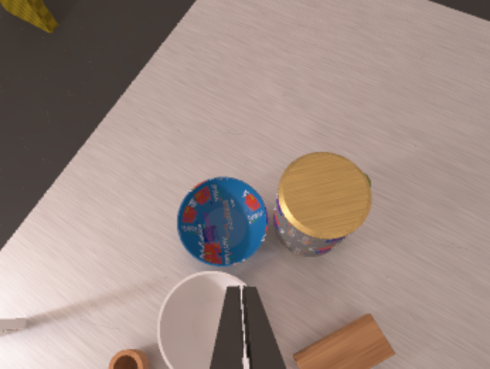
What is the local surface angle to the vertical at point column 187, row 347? 47°
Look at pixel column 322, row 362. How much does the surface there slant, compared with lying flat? 0°
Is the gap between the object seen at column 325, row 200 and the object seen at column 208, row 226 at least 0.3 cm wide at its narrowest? yes
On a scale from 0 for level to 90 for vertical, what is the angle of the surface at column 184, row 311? 44°
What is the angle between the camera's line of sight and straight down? 19°
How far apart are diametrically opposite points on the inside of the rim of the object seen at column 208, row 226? 8.9 cm
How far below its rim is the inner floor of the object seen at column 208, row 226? 3.5 cm
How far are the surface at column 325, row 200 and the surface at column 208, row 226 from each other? 15.0 cm
